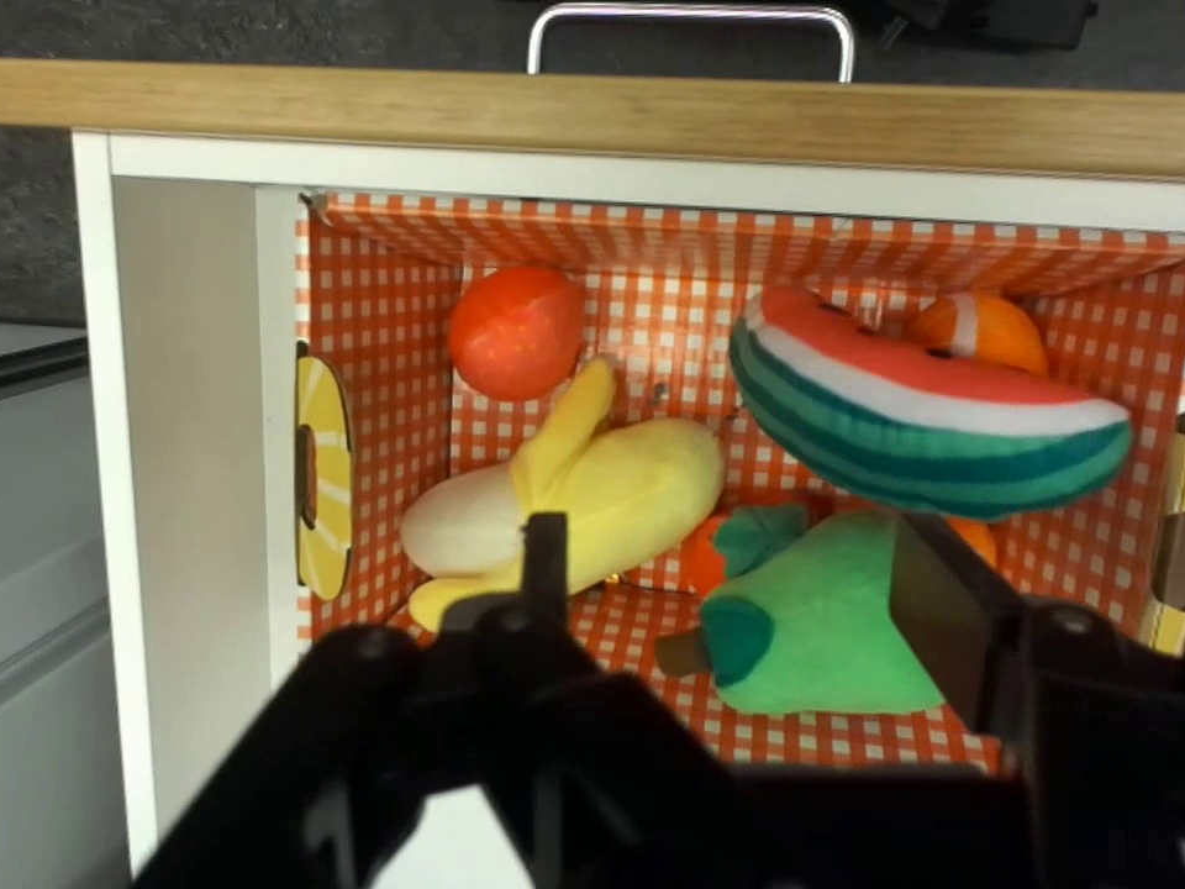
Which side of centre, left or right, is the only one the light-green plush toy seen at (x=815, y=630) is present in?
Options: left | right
right
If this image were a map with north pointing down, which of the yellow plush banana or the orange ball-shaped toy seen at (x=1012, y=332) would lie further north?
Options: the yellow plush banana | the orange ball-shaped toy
the yellow plush banana
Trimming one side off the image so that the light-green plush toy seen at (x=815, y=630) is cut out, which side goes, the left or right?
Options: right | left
right
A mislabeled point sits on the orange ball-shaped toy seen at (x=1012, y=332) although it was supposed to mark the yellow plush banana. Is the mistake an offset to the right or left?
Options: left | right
right
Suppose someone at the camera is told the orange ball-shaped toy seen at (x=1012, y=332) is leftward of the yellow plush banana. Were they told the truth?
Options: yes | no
no
